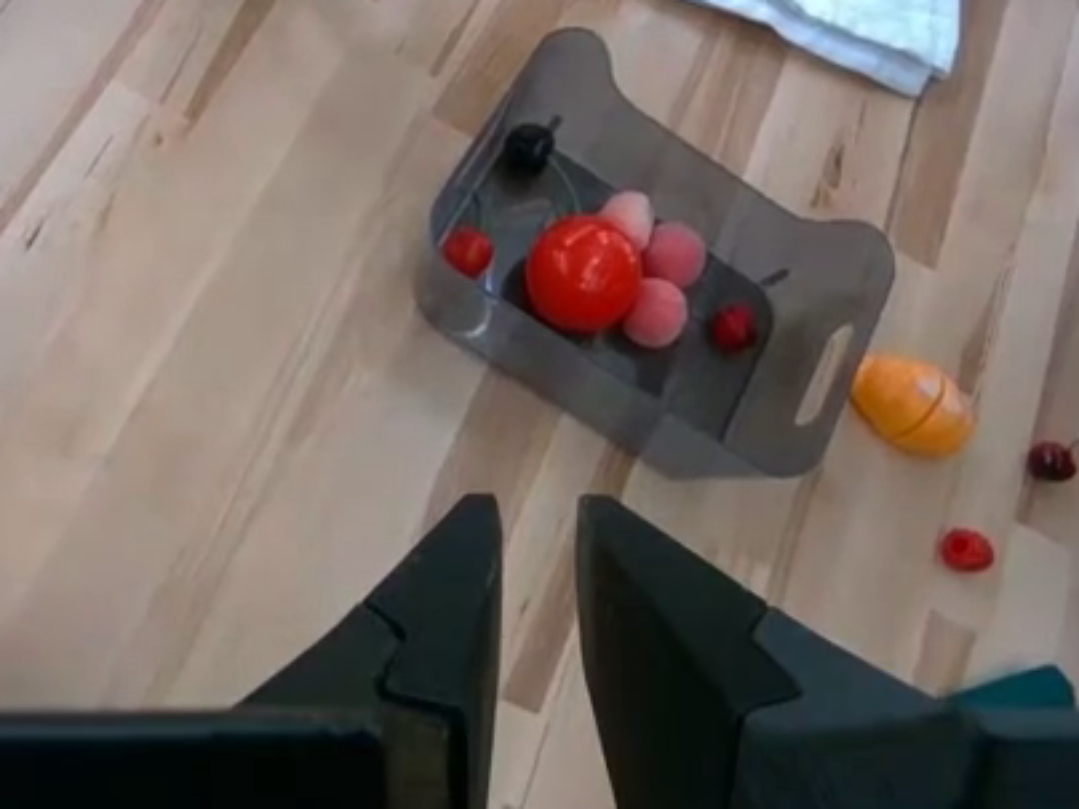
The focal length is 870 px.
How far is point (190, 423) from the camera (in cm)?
38.4
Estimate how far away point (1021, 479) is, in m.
0.49
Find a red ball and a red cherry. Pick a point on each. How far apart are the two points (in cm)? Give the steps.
Red ball: pixel (583, 262), depth ≈ 40.2 cm
Red cherry: pixel (471, 244), depth ≈ 41.9 cm
Difference in the image plane ≈ 5.3 cm
Depth difference = 41.9 − 40.2 = 1.7 cm
Total distance = √(difference in the image plane² + depth difference²) = √(5.3² + 1.7²) = 5.6 cm
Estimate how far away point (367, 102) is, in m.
0.44
